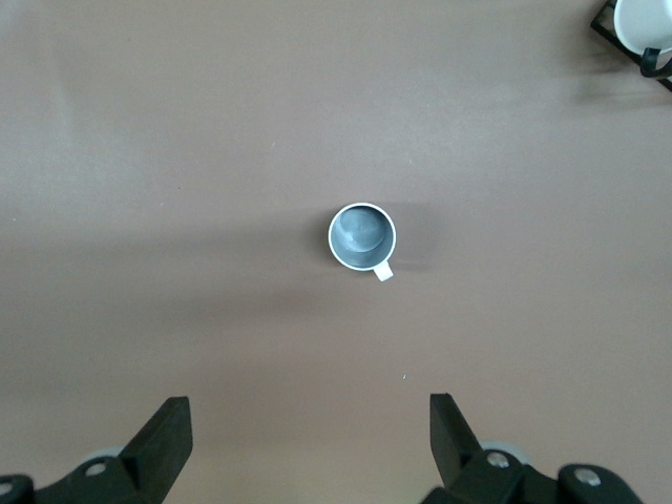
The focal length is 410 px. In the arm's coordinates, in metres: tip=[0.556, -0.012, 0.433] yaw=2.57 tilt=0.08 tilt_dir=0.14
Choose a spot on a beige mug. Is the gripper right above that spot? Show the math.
Beige mug: pixel (363, 236)
Going straight down, the gripper lands at: (345, 246)
Gap right in the picture: about 0.025 m
Gap up in the picture: about 0.013 m
Picture right, in the arm's axes = (cos(yaw), sin(yaw)) = (cos(2.57), sin(2.57)) = (-0.841, 0.541)
Picture up, in the arm's axes = (-sin(yaw), cos(yaw)) = (-0.541, -0.841)
Move = gap right * picture right + gap up * picture up = 0.025 * (-0.841, 0.541) + 0.013 * (-0.541, -0.841) = (-0.028, 0.003) m
Goal = tip + move = (0.556, -0.012) + (-0.028, 0.003) = (0.528, -0.009) m
Length of the move = sqrt((-0.028)^2 + 0.003^2) = 0.028 m
Lined up (within 0.02 m)? 0.028 >= 0.02, so no
